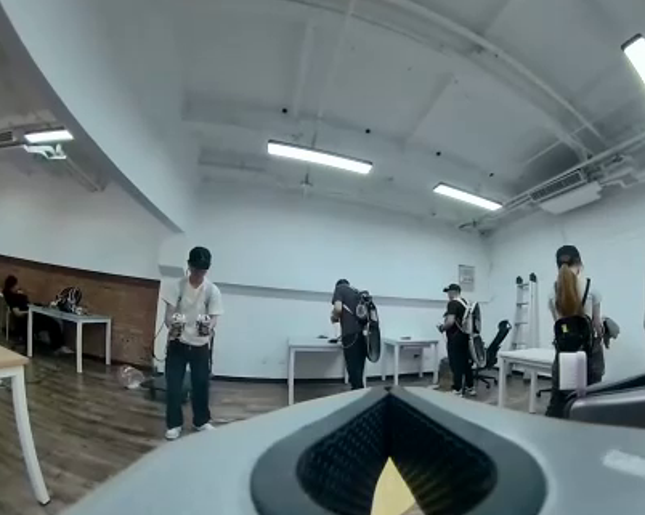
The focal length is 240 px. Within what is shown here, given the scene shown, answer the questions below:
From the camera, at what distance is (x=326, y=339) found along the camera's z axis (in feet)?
10.98

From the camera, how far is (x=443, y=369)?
3.44 metres

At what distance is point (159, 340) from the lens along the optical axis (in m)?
3.08

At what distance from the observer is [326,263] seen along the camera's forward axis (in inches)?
146.86

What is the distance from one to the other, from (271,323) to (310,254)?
116.5 centimetres

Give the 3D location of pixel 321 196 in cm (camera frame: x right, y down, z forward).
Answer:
(-2.8, -98.8, 392.0)

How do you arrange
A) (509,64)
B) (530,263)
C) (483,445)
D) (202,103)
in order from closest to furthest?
(483,445)
(509,64)
(202,103)
(530,263)

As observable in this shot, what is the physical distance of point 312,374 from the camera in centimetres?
341.0

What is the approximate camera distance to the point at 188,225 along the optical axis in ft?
11.12

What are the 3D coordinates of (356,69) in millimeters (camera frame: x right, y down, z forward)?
(246, -1785, 1984)

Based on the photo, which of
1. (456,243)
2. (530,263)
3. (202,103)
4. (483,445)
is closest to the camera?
(483,445)

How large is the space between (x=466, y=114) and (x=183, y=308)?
3.28 m

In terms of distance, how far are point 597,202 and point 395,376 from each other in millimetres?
3996

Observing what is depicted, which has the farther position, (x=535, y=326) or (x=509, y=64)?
(x=535, y=326)

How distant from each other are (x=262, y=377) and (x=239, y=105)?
3.50m

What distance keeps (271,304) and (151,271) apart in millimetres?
1824

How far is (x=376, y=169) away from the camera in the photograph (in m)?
3.41

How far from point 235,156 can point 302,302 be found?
231.9cm

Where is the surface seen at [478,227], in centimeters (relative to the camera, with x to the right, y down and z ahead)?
(306.0, -65.5, 413.2)

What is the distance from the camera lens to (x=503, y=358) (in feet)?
5.74

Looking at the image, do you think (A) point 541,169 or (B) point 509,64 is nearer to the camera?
(B) point 509,64

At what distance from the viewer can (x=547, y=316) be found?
9.037 feet

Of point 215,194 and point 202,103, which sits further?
point 215,194
